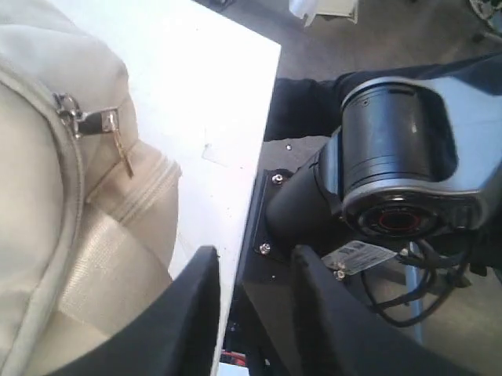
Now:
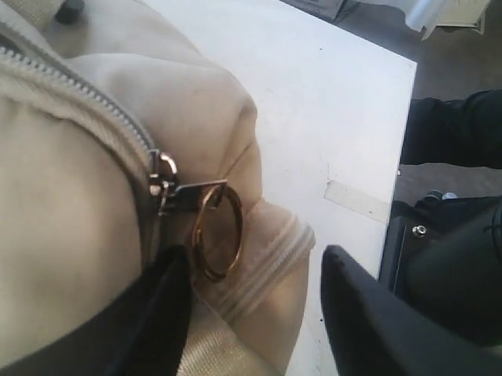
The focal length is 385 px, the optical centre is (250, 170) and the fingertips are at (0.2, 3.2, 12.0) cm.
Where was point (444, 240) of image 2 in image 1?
[290, 180]
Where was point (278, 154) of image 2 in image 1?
[160, 121]
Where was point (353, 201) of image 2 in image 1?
[227, 160]
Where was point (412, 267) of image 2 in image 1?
[269, 207]
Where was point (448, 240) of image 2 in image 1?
[292, 179]
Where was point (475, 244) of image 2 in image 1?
[305, 178]
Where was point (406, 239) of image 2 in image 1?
[267, 186]
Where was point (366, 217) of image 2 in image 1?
[238, 172]
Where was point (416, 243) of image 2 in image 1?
[275, 189]
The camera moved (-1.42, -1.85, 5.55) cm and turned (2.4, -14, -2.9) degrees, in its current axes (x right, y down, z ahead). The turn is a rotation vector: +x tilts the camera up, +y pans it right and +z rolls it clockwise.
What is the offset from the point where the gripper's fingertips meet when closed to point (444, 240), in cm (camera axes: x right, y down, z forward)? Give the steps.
In image 1: (290, 180)
Lens distortion: small
With the camera's turn undone = (290, 180) rotated by (-2.4, 14, 2.9) degrees = (389, 202)
Disparity in x = 389 - 444 = -55 px
Pixels from centre = 389 - 250 = 139 px
Depth = (focal length * move right - pixels from centre * move ahead) / disparity = (385 * (-1.42) - 139 * 5.55) / (-55) = (-546.7 - 771.45) / (-55) = -1318.15 / (-55) = 24.0 cm
Right of the camera = (x - centre x) * depth / focal length = (444 - 250) * 24.0 / 385 = 12.1 cm
Down from the camera = (y - centre y) * depth / focal length = (240 - 170) * 24.0 / 385 = 4.4 cm
Offset = (right, down, depth) - fingertips = (12.1, 4.4, 24.0) - (0.2, 3.2, 12.0) = (11.9, 1.2, 12.0) cm
Is that point where the fingertips would close? no
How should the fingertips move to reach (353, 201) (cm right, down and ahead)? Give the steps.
In image 1: (227, 160)
Lens distortion: small
With the camera's turn undone = (227, 160) rotated by (-2.4, 14, 2.9) degrees = (322, 177)
Disparity in x = 322 - 353 = -31 px
Pixels from centre = 322 - 250 = 72 px
Depth = (focal length * move right - pixels from centre * move ahead) / disparity = (385 * (-1.42) - 72 * 5.55) / (-31) = (-546.7 - 399.6) / (-31) = -946.3 / (-31) = 30.5 cm
Right of the camera = (x - centre x) * depth / focal length = (353 - 250) * 30.5 / 385 = 8.2 cm
Down from the camera = (y - centre y) * depth / focal length = (201 - 170) * 30.5 / 385 = 2.5 cm
Offset = (right, down, depth) - fingertips = (8.2, 2.5, 30.5) - (0.2, 3.2, 12.0) = (8.0, -0.7, 18.5) cm
Is that point where the fingertips would close? no
